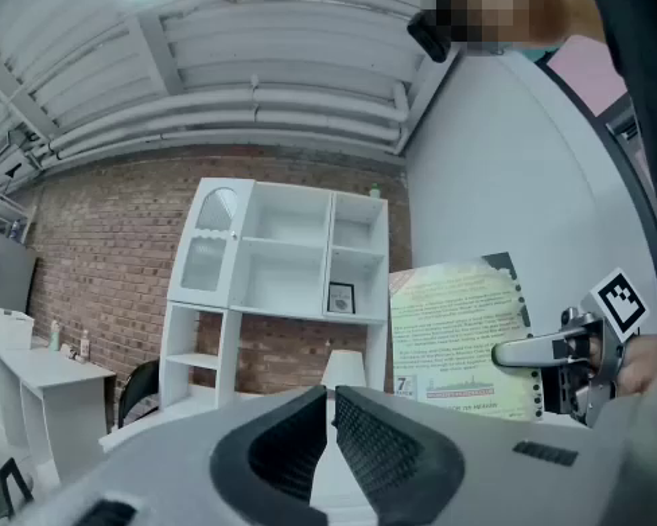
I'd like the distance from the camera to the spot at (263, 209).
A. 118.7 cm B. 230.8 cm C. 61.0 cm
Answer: A
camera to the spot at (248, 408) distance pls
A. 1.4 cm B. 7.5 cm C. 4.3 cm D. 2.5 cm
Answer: B
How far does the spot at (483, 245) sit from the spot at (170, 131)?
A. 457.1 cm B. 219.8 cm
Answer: B
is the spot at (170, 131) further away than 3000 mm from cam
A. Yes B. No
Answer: B
